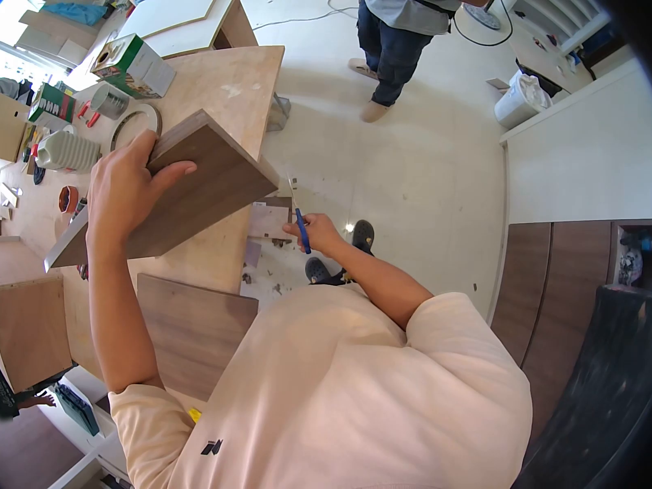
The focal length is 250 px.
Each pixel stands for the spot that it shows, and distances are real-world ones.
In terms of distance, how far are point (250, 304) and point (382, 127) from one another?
1.21 meters

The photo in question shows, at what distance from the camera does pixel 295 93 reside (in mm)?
1341

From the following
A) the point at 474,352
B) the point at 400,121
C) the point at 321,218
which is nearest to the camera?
the point at 474,352

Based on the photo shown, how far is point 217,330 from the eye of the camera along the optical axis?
548 millimetres

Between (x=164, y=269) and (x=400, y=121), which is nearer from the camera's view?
(x=164, y=269)

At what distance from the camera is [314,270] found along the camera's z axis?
4.364ft

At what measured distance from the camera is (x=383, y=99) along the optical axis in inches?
46.11

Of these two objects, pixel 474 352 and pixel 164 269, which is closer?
pixel 474 352

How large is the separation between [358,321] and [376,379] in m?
0.12

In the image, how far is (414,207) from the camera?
1337mm

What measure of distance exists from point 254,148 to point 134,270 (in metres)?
0.49

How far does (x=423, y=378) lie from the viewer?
0.20m

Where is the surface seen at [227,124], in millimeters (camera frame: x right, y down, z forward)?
(-250, -314, 564)

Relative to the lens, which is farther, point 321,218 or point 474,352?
point 321,218

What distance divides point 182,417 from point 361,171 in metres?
1.33

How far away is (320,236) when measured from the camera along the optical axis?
0.51m

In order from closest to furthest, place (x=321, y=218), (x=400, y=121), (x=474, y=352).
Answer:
1. (x=474, y=352)
2. (x=321, y=218)
3. (x=400, y=121)

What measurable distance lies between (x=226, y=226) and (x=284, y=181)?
0.87m

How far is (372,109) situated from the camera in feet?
4.11

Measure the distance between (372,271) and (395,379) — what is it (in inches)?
10.13

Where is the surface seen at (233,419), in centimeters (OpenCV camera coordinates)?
(-9.6, 18.9, 20.9)

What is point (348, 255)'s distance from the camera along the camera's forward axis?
1.583 feet

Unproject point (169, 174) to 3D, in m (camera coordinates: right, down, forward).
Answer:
(-0.166, -0.076, 0.224)
